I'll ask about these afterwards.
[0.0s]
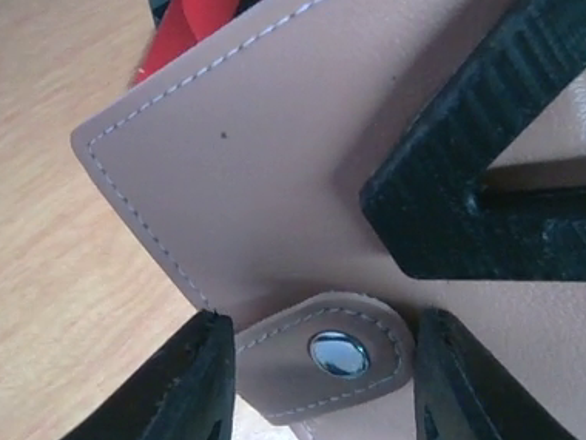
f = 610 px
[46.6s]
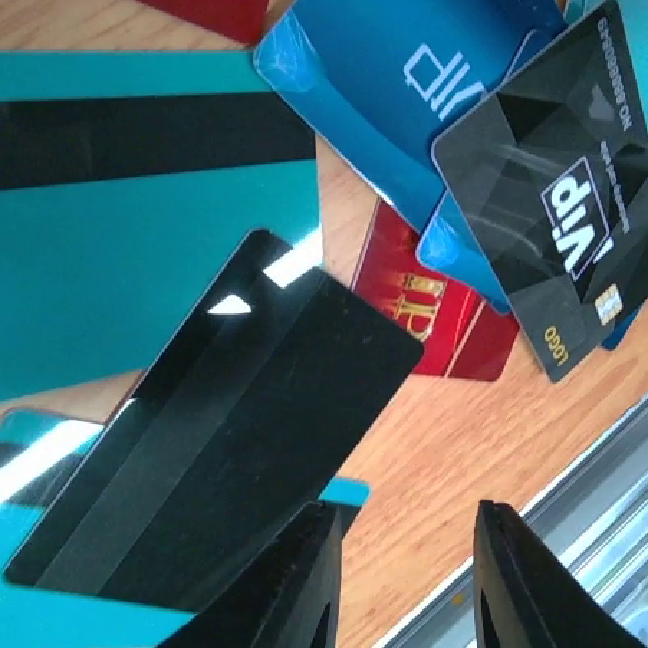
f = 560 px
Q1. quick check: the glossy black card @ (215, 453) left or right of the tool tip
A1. left

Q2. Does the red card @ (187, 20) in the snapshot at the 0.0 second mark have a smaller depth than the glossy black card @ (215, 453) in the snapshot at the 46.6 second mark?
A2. nope

